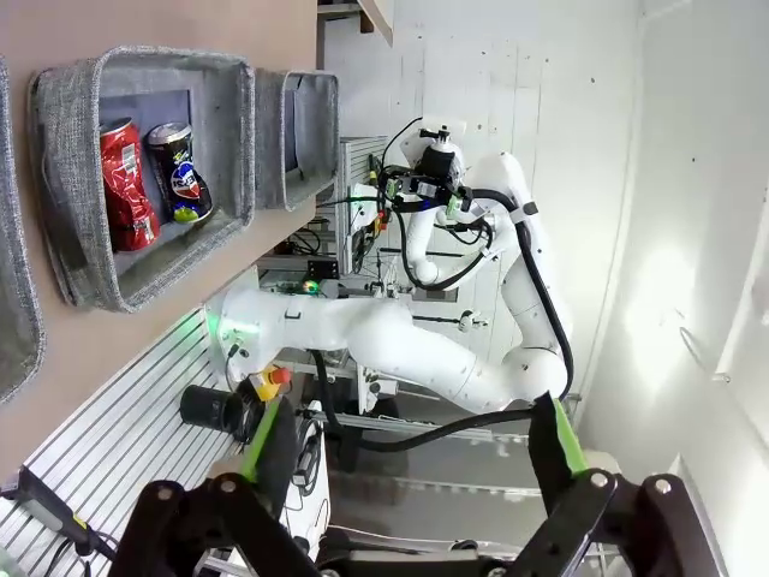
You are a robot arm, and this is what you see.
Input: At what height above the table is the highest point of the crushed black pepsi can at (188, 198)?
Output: Its top is 5.3 cm up.
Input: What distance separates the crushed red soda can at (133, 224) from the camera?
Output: It's 35.7 cm away.
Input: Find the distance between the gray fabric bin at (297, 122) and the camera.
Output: About 81.6 cm.
